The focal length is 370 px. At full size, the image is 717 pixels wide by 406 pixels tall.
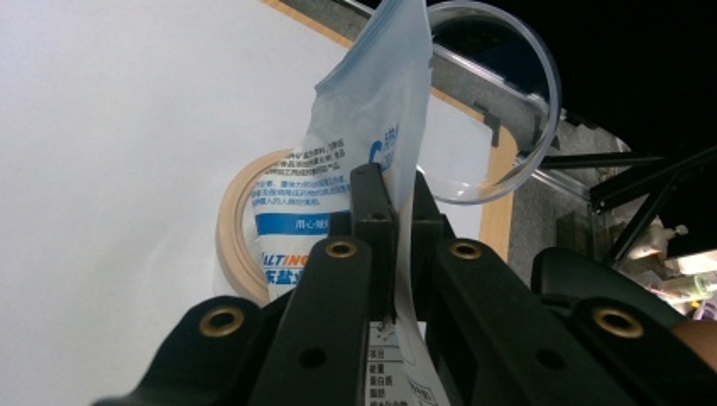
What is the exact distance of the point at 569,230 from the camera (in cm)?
130.8

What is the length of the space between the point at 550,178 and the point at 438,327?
151.6 cm

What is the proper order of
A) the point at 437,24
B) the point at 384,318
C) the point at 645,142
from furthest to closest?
the point at 645,142
the point at 437,24
the point at 384,318

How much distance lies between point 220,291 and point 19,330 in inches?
3.79

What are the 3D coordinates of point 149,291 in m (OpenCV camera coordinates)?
(-0.121, 0.051, 0.212)

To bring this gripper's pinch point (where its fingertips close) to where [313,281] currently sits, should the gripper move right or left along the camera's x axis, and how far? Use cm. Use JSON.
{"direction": "left", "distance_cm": 1.8}

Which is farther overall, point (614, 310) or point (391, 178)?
point (391, 178)

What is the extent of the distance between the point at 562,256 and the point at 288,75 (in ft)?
1.116

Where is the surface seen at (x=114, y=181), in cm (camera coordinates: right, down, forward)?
(-15.5, -1.4, 23.1)

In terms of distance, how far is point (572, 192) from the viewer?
1.420 metres

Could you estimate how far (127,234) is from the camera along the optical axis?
22.1cm

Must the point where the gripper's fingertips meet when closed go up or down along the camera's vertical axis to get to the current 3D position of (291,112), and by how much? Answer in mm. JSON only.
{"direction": "up", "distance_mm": 77}

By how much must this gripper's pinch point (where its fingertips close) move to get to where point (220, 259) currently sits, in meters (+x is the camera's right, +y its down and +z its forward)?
(-0.067, 0.022, 0.041)

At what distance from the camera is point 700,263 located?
3.848ft

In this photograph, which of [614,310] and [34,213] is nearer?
[614,310]

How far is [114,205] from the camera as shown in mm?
225

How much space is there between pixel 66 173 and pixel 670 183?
5.009 ft

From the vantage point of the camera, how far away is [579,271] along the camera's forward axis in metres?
0.392

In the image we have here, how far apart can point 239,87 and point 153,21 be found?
8.7 cm

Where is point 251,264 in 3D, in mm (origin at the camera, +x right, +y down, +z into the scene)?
(-42, 24, 145)

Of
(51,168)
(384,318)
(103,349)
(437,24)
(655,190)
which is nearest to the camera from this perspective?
(384,318)

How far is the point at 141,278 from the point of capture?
0.214m

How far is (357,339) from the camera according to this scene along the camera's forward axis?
5.5 cm

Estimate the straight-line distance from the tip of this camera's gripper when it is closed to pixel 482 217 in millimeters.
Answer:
253

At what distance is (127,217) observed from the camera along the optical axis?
225 mm

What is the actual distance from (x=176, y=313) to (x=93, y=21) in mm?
230

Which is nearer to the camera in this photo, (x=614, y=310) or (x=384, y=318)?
(x=614, y=310)
